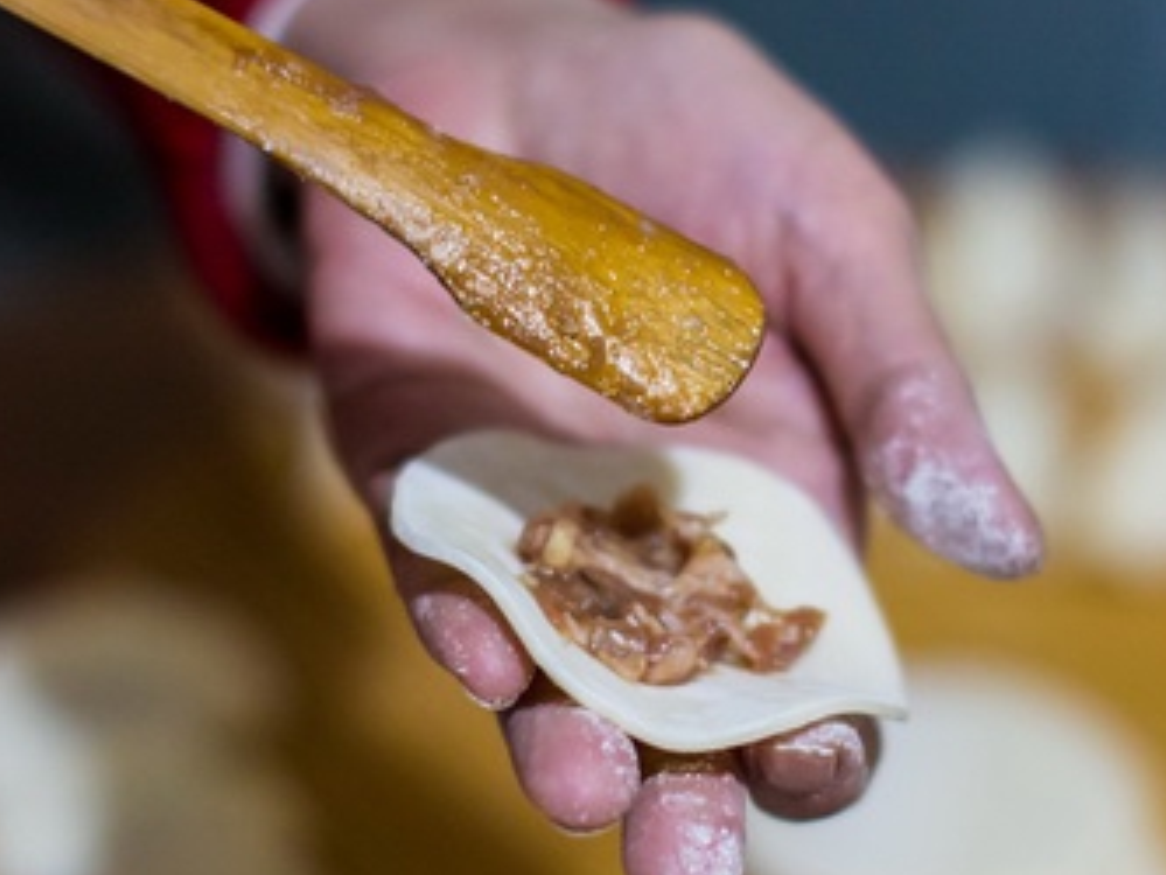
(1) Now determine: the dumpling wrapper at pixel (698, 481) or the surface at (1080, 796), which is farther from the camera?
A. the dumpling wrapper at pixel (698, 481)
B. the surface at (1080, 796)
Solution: B.
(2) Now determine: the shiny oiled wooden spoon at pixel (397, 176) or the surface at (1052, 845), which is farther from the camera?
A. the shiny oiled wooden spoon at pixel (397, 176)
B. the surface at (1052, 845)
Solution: B.
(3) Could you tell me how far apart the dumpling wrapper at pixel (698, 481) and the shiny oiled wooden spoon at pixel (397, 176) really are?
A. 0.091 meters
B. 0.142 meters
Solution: A.
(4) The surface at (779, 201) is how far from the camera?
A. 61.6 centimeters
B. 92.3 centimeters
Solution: A.
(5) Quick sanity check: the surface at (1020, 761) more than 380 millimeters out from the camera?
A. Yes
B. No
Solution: A.
